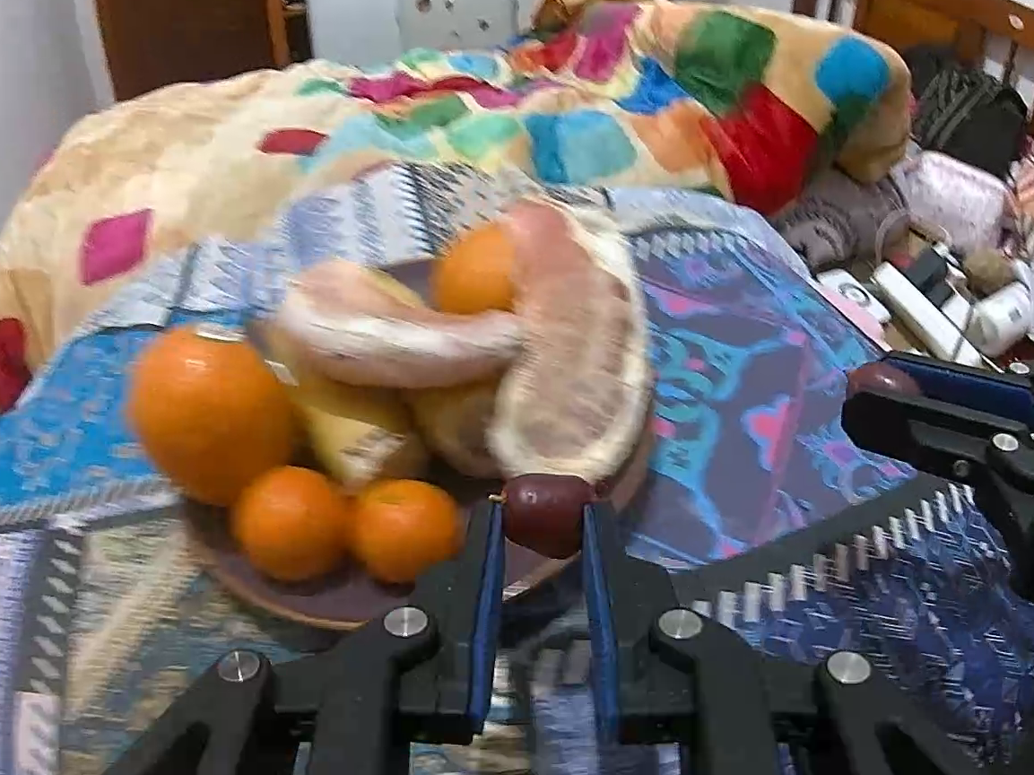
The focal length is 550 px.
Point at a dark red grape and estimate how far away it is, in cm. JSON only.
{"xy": [542, 506], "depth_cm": 12.0}
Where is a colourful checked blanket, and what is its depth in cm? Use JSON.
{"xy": [621, 85], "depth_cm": 73.7}
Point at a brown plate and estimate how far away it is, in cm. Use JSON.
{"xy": [343, 599], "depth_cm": 15.1}
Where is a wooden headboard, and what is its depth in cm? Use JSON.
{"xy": [935, 8], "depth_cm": 84.1}
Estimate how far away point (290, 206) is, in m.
0.418
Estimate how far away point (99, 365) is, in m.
0.247
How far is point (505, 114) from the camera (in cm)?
56.9
